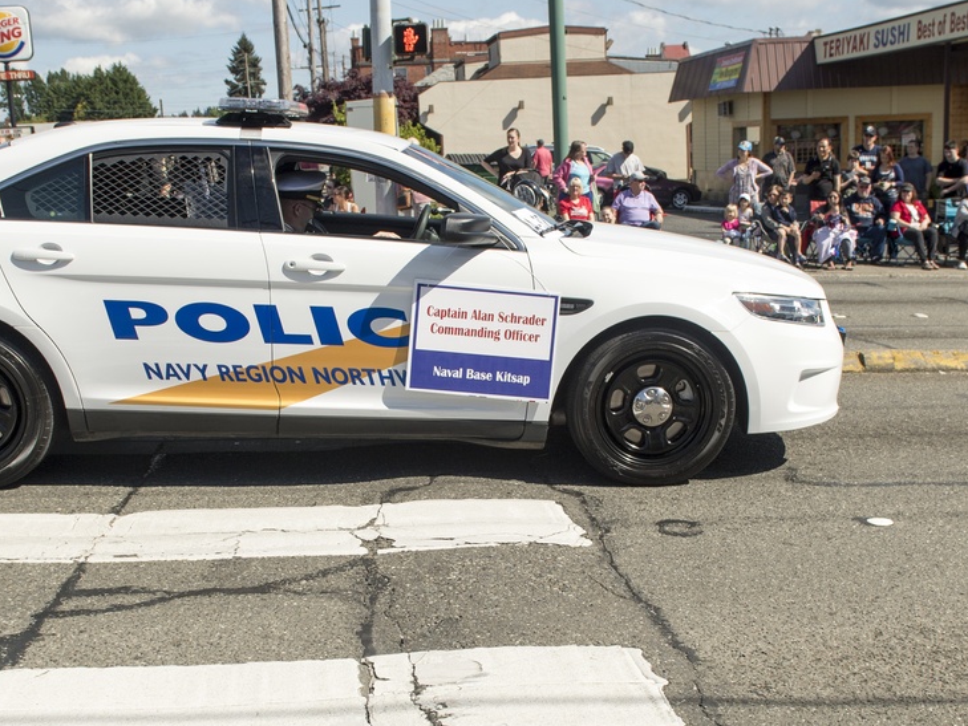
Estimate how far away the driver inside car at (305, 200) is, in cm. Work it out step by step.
Endpoints: (302, 169), (302, 233)
Real size ~ 31.0 cm
Apparent size = 233 - 169 = 64 px
Focal length ~ 1110 px
Distance = focal length * real size / apparent size = 1110 * 31.0 / 64 = 537.7 cm
